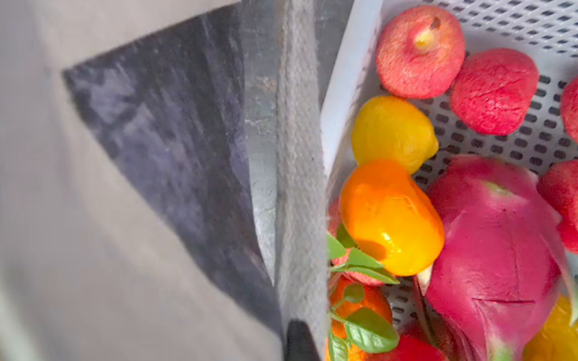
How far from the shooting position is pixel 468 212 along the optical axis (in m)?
0.253

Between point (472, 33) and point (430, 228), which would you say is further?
point (472, 33)

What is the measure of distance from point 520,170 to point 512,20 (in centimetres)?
9.2

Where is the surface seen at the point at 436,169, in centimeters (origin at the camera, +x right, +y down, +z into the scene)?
(11.5, -1.0, 31.9)

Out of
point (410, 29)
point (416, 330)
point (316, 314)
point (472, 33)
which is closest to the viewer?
point (316, 314)

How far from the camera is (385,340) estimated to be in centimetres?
26.6

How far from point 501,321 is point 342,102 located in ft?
0.493

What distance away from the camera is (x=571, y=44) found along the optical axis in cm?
26.1

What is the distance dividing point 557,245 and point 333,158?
0.145 meters

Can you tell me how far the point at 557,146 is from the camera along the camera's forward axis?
314 mm

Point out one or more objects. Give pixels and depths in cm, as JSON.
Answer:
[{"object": "magenta dragon fruit", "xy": [494, 254], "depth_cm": 24.4}]

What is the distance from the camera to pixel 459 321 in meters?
0.263

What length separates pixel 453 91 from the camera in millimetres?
271

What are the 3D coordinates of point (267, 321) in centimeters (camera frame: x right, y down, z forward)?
(-0.4, 2.5, 8.5)

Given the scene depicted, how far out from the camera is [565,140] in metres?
0.317

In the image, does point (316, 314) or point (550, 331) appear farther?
point (550, 331)

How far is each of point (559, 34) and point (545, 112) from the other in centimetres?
6.8

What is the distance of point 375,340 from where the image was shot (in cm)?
26.8
